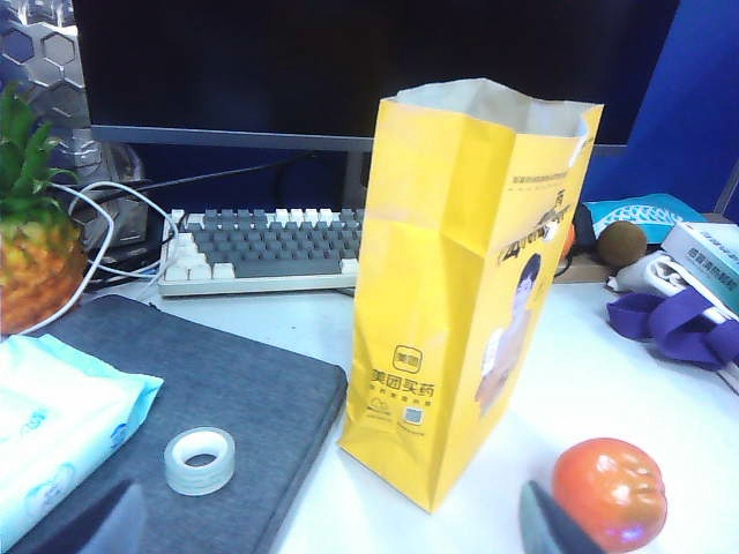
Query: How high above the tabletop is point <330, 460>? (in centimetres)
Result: Its height is 0.0 cm.
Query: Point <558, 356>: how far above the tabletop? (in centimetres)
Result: It's 0.0 cm up.
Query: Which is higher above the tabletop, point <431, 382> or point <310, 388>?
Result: Point <431, 382> is higher.
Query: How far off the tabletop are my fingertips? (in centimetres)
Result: The drop is 26.7 cm.
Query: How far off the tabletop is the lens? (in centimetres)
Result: It's 35.0 cm up.
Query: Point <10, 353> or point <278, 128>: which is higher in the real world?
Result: Point <278, 128> is higher.
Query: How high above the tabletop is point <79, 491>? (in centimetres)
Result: Its height is 2.1 cm.
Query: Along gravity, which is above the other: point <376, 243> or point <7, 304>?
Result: It's point <376, 243>.
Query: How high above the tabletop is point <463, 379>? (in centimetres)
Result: Its height is 12.6 cm.
